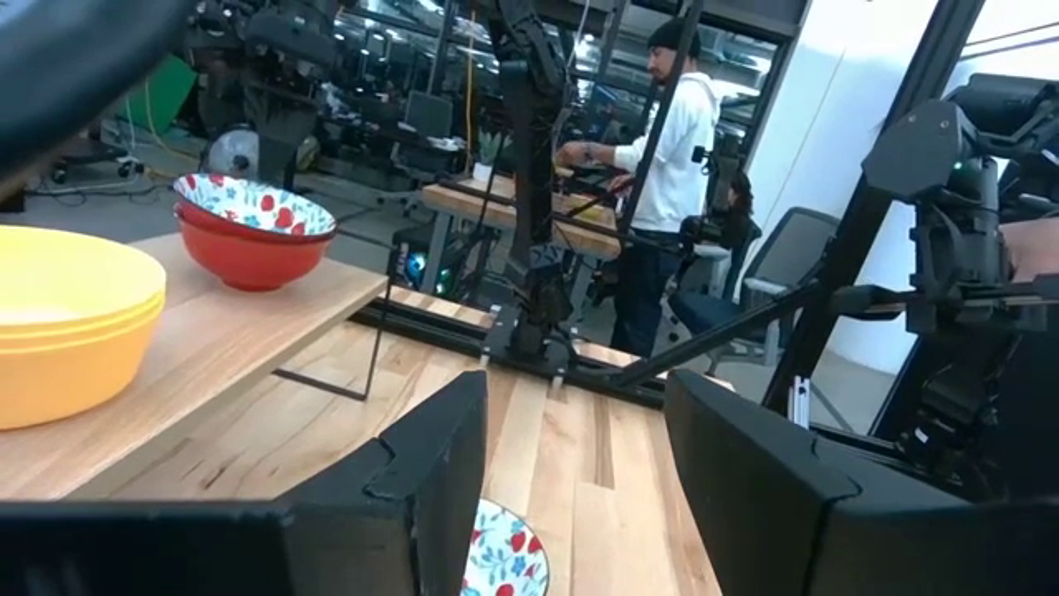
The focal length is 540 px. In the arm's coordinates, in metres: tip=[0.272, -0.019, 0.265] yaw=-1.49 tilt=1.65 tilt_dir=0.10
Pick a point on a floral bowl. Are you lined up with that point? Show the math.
Floral bowl: pixel (505, 571)
Spot straight below the gripper: below the picture
Offset right in the picture: about 0.027 m
Offset up in the picture: about 0.221 m
Picture right, in the arm's axes = (cos(yaw), sin(yaw)) = (cos(-1.49), sin(-1.49)) = (0.081, -0.997)
Picture up, in the arm's axes = (-sin(yaw), cos(yaw)) = (0.997, 0.081)
Move = offset right * picture right + offset up * picture up = 0.027 * (0.081, -0.997) + 0.221 * (0.997, 0.081) = (0.223, -0.009) m
New position = tip + move = (0.272, -0.019) + (0.223, -0.009) = (0.495, -0.028) m
Distance to move = sqrt(0.223^2 + (-0.009)^2) = 0.223 m
Lined up (within 0.02 m)? 0.223 >= 0.02, so no
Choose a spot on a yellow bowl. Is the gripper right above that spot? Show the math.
Yellow bowl: pixel (78, 278)
Spot straight below the gripper: below the picture
Offset right in the picture: about -0.248 m
Offset up in the picture: about 0.182 m
Picture right, in the arm's axes = (cos(yaw), sin(yaw)) = (cos(-1.49), sin(-1.49)) = (0.081, -0.997)
Picture up, in the arm's axes = (-sin(yaw), cos(yaw)) = (0.997, 0.081)
Move = offset right * picture right + offset up * picture up = -0.248 * (0.081, -0.997) + 0.182 * (0.997, 0.081) = (0.161, 0.262) m
New position = tip + move = (0.272, -0.019) + (0.161, 0.262) = (0.433, 0.243) m
Distance to move = sqrt(0.161^2 + 0.262^2) = 0.308 m
Lined up (within 0.02 m)? 0.308 >= 0.02, so no
